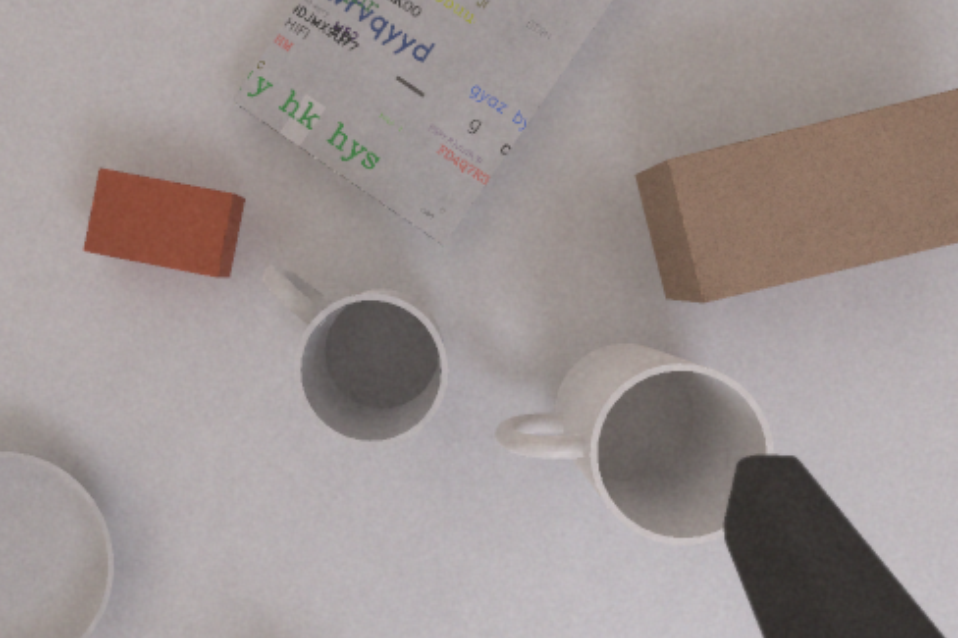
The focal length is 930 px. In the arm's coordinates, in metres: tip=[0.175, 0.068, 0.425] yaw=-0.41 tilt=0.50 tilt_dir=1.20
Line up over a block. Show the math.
Block: at (163, 222)
Spot straight below the gripper: (397, 321)
Error right in the picture ≈ -0.123 m
Error up in the picture ≈ 0.051 m
Picture right, in the arm's axes = (cos(yaw), sin(yaw)) = (cos(-0.41), sin(-0.41)) = (0.917, -0.399)
Picture up, in the arm's axes = (-sin(yaw), cos(yaw)) = (0.399, 0.917)
Move = error right × picture right + error up × picture up = -0.123 × (0.917, -0.399) + 0.051 × (0.399, 0.917) = (-0.092, 0.096) m
New position = tip + move = (0.175, 0.068) + (-0.092, 0.096) = (0.083, 0.164) m
Distance to move = √((-0.092)² + 0.096²) = 0.133 m
Lined up before moving (within 0.02 m)? 0.133 ≥ 0.02, so no
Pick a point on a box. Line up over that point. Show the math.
Box: at (825, 197)
Spot straight below the gripper: (397, 321)
Error right in the picture ≈ 0.201 m
Error up in the picture ≈ 0.065 m
Picture right, in the arm's axes = (cos(yaw), sin(yaw)) = (cos(-0.41), sin(-0.41)) = (0.917, -0.399)
Picture up, in the arm's axes = (-sin(yaw), cos(yaw)) = (0.399, 0.917)
Move = error right × picture right + error up × picture up = 0.201 × (0.917, -0.399) + 0.065 × (0.399, 0.917) = (0.210, -0.021) m
New position = tip + move = (0.175, 0.068) + (0.210, -0.021) = (0.385, 0.047) m
Distance to move = √(0.210² + (-0.021)²) = 0.211 m
Lined up before moving (within 0.02 m)? 0.211 ≥ 0.02, so no
